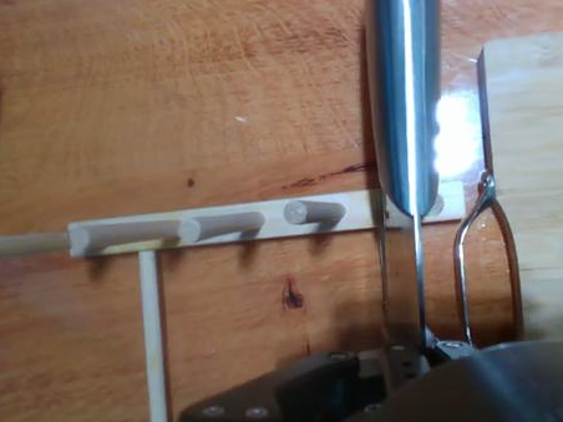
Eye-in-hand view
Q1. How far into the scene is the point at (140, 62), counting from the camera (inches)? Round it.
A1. 13

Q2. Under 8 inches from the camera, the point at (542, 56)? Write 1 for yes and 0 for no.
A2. 0

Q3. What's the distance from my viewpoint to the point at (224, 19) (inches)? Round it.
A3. 13

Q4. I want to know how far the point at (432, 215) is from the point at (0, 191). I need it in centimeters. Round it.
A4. 25

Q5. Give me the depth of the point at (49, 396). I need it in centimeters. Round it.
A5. 34

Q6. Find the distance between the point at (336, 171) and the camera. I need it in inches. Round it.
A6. 12

